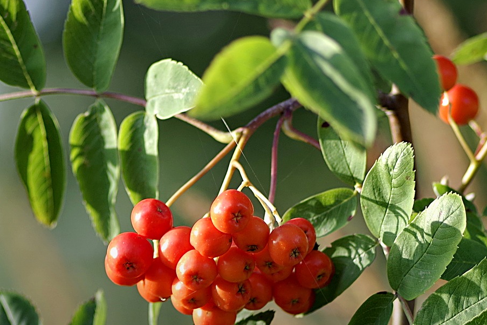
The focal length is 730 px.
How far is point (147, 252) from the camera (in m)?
0.218
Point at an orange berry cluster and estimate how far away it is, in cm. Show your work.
Position in the image: (219, 262)
Endpoints: (107, 254), (333, 270)
Size in pixels = √((333 − 107)² + (270 − 254)²) = 227 px
Real size ≈ 6.6 cm
Depth = focal length × real size / size in pixels = 730 × 6.6 / 227 = 21.2 cm
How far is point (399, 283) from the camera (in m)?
0.211
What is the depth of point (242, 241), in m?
0.203
